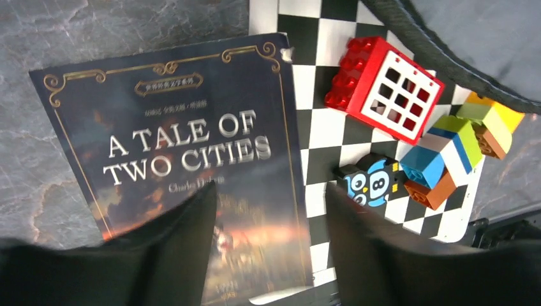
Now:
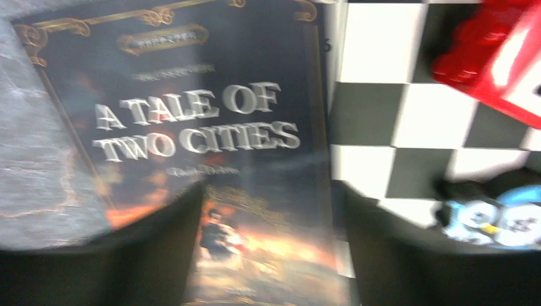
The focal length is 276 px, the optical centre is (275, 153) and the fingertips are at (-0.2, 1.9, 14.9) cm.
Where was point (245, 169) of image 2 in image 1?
[230, 178]
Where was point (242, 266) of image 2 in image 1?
[226, 262]
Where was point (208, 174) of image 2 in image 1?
[198, 186]
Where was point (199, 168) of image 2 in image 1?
[191, 182]
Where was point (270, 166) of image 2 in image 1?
[250, 171]
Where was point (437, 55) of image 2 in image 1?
[326, 92]
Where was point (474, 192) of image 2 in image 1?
[355, 169]
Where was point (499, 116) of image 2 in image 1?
[357, 124]
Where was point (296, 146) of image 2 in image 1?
[268, 157]
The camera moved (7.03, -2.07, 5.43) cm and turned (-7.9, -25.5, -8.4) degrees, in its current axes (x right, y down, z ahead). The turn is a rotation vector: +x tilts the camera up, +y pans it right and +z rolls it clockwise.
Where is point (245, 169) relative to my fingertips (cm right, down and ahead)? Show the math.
Same point in image 1: (230, 178)
Lens distortion: small
With the camera's turn undone = (230, 178) rotated by (7.9, 25.5, 8.4) degrees = (355, 142)
Disparity in x = 355 - 245 = 110 px
Pixels from centre = 355 - 275 = 80 px
Depth = (focal length * move right - pixels from centre * move ahead) / disparity = (276 * 7.03 - 80 * 5.43) / 110 = (1940.28 - 434.4) / 110 = 1505.88 / 110 = 13.7 cm
Right of the camera = (x - centre x) * depth / focal length = (245 - 275) * 13.7 / 276 = -1.5 cm
Down from the camera = (y - centre y) * depth / focal length = (169 - 153) * 13.7 / 276 = 0.8 cm
From the fingertips = (right, down, depth) - fingertips = (-1.5, 0.8, 13.7) - (-0.2, 1.9, 14.9) = (-1.3, -1.1, -1.2) cm
Between the fingers? maybe
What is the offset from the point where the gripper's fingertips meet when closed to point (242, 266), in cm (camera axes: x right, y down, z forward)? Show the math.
Same point in image 1: (226, 262)
Lens distortion: small
With the camera's turn undone = (226, 262) rotated by (7.9, 25.5, 8.4) degrees = (338, 221)
Disparity in x = 338 - 242 = 96 px
Pixels from centre = 338 - 275 = 63 px
Depth = (focal length * move right - pixels from centre * move ahead) / disparity = (276 * 7.03 - 63 * 5.43) / 96 = (1940.28 - 342.09) / 96 = 1598.19 / 96 = 16.6 cm
Right of the camera = (x - centre x) * depth / focal length = (242 - 275) * 16.6 / 276 = -2.0 cm
Down from the camera = (y - centre y) * depth / focal length = (266 - 153) * 16.6 / 276 = 6.8 cm
From the fingertips = (right, down, depth) - fingertips = (-2.0, 6.8, 16.6) - (-0.2, 1.9, 14.9) = (-1.8, 4.9, 1.7) cm
Between the fingers? no
